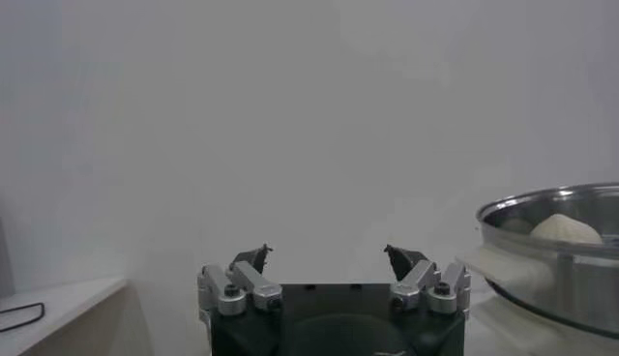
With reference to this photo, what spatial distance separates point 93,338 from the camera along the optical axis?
659 millimetres

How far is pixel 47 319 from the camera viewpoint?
0.492m

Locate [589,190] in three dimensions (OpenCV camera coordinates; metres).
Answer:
(0.376, 0.015, 0.425)

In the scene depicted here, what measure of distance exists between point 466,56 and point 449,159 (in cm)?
19.7

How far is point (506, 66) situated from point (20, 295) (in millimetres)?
1049

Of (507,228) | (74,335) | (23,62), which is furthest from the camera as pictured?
(74,335)

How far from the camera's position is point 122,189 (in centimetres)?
61.7

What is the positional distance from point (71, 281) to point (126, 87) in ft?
1.340

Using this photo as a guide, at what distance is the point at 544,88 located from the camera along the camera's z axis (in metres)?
0.614

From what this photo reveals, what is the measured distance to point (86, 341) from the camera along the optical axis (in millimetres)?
659

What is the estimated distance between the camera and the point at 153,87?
0.595 m

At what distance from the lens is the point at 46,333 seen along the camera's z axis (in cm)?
46.8

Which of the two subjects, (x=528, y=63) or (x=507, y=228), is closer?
(x=507, y=228)

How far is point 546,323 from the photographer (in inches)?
11.13

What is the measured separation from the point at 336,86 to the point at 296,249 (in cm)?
32.7

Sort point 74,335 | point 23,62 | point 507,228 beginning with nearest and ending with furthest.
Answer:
point 507,228
point 23,62
point 74,335

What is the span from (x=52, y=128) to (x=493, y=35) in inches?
33.70

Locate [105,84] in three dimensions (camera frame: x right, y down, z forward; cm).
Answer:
(-38.5, -17.7, 59.1)

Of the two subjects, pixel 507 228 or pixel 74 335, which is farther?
pixel 74 335

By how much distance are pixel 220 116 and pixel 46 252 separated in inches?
17.47

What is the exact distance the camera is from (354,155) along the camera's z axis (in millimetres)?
621

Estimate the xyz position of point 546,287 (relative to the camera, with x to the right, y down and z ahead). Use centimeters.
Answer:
(20.7, 9.5, 27.6)

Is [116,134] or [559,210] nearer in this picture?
[559,210]
